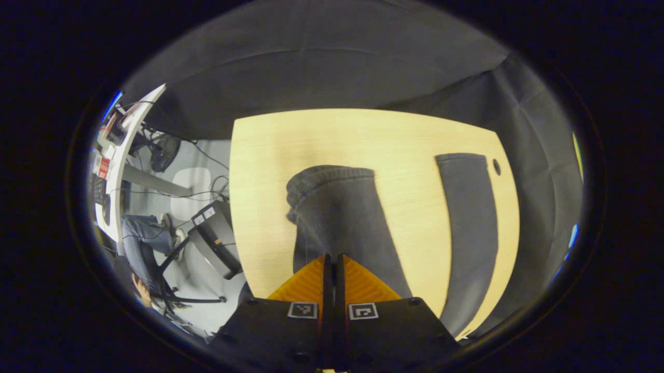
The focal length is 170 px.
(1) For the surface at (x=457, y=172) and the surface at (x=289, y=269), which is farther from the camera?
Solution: surface at (x=457, y=172)
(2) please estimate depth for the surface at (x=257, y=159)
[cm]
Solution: 21.2
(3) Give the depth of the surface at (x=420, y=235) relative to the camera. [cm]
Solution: 22.1
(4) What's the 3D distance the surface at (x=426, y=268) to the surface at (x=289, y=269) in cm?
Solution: 21.5
